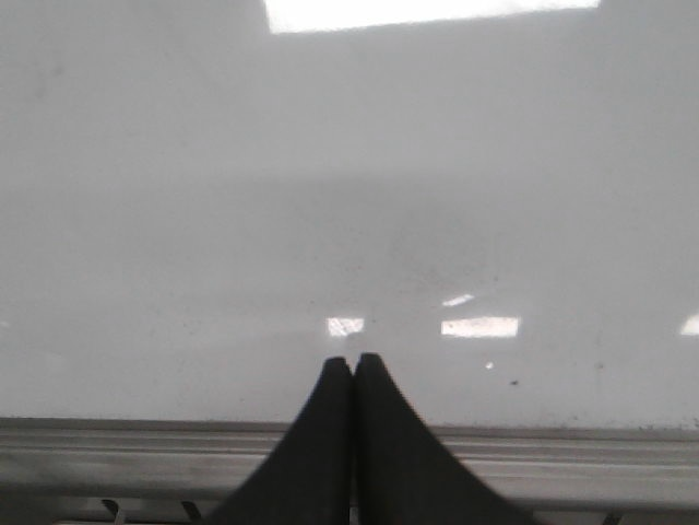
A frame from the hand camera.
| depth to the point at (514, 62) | 0.158 metres. |
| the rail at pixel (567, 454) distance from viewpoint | 0.146 metres. |
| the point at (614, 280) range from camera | 0.151 metres. |
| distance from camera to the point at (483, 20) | 0.159 metres. |
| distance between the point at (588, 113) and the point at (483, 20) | 0.041 metres. |
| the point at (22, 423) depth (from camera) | 0.165 metres. |
